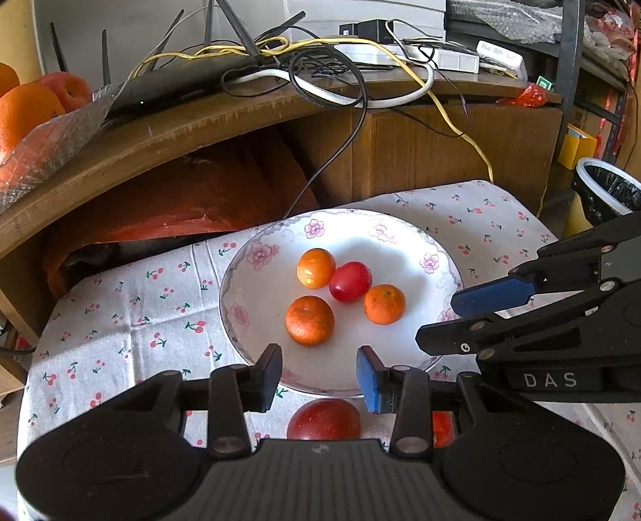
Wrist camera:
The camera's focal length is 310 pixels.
- Quick one: the surface at (520, 367) or the surface at (271, 454), which is farther out from the camera?
- the surface at (520, 367)
- Which is further off, the surface at (543, 360) or the surface at (537, 447)?
- the surface at (543, 360)
- nearer the camera? the surface at (208, 329) or the surface at (321, 181)
- the surface at (208, 329)
- What is the distance between the camera and the surface at (330, 177)?
- 0.416 m
